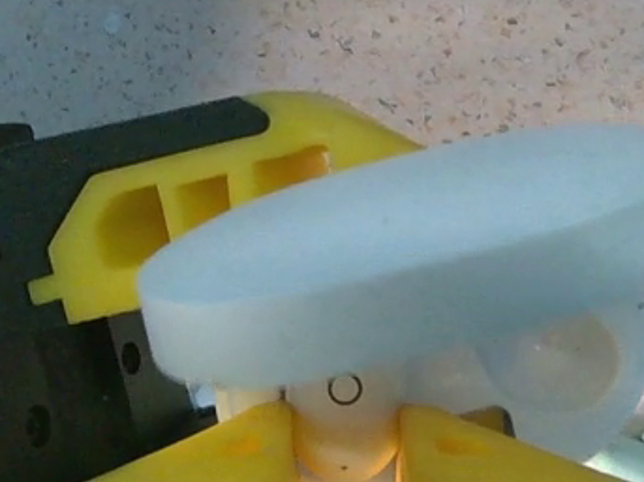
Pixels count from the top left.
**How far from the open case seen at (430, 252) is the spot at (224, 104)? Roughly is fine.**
about 5 centimeters

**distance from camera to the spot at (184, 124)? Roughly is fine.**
about 10 centimeters

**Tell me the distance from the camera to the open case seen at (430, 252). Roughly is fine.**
about 6 centimeters

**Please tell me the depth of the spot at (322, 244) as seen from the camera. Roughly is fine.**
about 7 centimeters

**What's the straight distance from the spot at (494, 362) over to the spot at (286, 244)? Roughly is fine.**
about 4 centimeters

